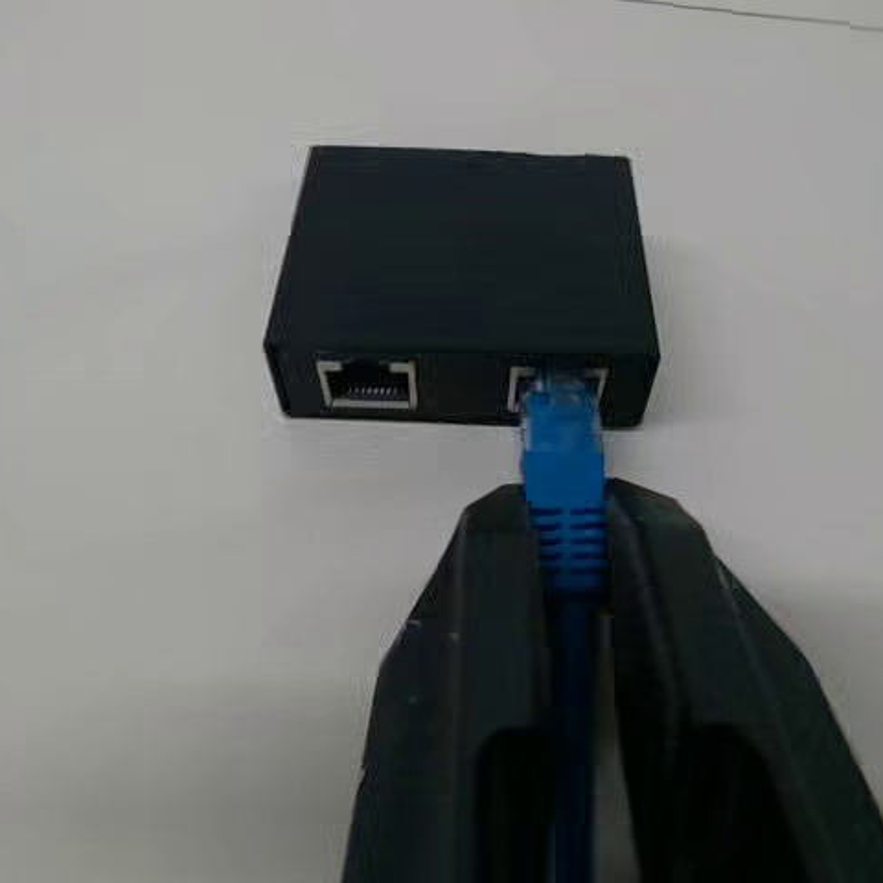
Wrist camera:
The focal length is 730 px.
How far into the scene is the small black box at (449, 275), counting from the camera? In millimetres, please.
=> approx. 112 mm
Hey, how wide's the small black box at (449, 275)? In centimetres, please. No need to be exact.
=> approx. 6 cm
